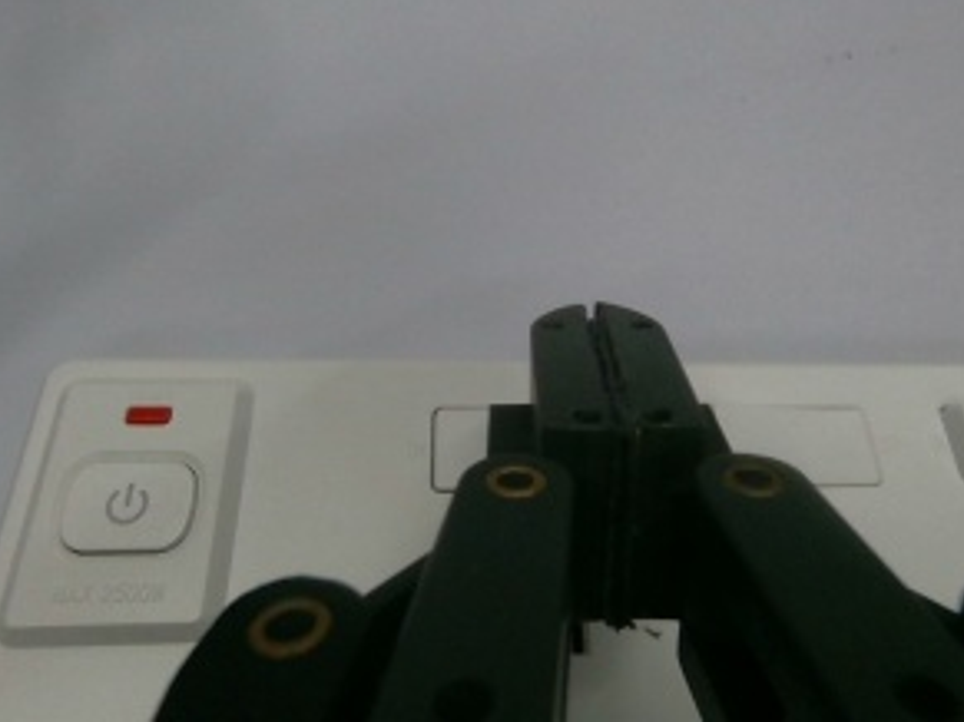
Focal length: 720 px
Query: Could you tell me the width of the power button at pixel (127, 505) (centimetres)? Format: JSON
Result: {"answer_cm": 1.8}
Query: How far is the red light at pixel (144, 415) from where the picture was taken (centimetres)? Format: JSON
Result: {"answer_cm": 11.0}
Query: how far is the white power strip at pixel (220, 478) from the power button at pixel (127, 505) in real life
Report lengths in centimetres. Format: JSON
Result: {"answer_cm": 1.3}
